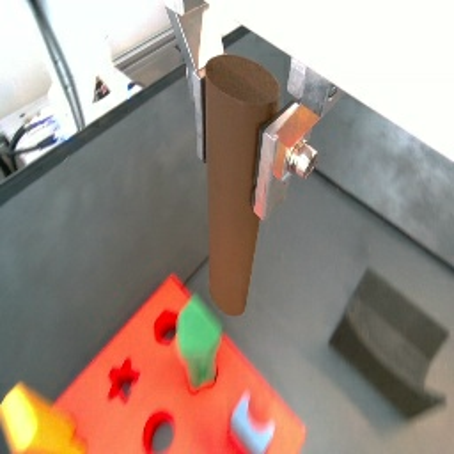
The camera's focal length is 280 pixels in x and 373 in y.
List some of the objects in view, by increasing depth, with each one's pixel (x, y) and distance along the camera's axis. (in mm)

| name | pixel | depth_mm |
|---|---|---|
| yellow block | [31, 424] | 222 |
| green block | [197, 334] | 257 |
| red board with holes | [137, 383] | 333 |
| dark gray curved block | [391, 341] | 400 |

